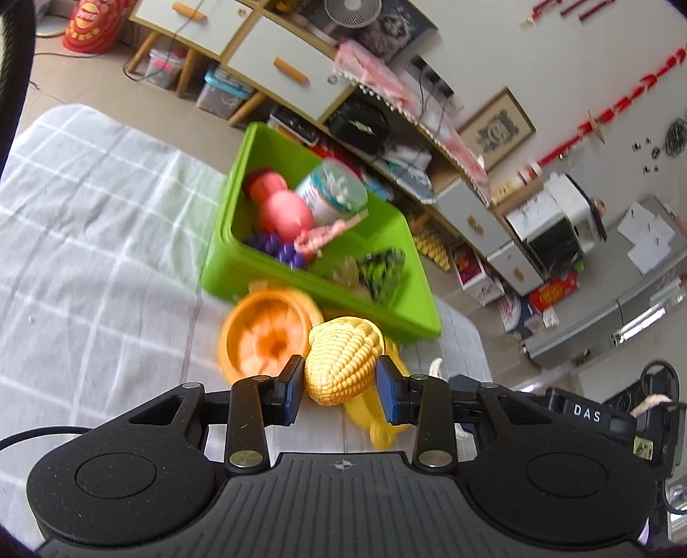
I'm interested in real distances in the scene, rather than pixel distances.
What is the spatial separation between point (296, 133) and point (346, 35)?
43.9 cm

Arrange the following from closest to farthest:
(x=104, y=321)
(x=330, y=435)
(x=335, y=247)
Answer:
(x=104, y=321), (x=330, y=435), (x=335, y=247)

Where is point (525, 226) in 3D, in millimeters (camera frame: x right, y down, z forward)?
(884, -306, 1351)

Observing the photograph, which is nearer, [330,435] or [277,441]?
[277,441]

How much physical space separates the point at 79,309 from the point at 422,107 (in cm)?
111.9

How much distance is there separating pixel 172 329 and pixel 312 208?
194 millimetres

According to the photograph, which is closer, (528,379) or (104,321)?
(104,321)

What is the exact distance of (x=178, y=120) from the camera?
0.796 metres

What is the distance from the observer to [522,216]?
1382 millimetres

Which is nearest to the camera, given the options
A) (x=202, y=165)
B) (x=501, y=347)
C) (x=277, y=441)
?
(x=277, y=441)

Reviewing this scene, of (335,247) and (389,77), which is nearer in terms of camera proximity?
(335,247)

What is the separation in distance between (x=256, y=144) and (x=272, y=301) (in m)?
0.207

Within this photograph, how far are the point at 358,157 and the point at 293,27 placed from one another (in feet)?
1.879

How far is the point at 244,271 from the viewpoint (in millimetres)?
221

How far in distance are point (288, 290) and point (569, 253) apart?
173.7 cm

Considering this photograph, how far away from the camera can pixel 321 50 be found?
75.3cm

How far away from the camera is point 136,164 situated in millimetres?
250

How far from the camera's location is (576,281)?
1.643 metres

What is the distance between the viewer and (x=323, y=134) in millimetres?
1063

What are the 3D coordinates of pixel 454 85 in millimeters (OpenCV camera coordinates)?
(461, -840, 1067)

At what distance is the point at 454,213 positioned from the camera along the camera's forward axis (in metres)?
1.251

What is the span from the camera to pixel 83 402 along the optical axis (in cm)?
13.7

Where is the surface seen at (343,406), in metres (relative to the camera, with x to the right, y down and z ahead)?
(0.001, 0.104, 0.275)
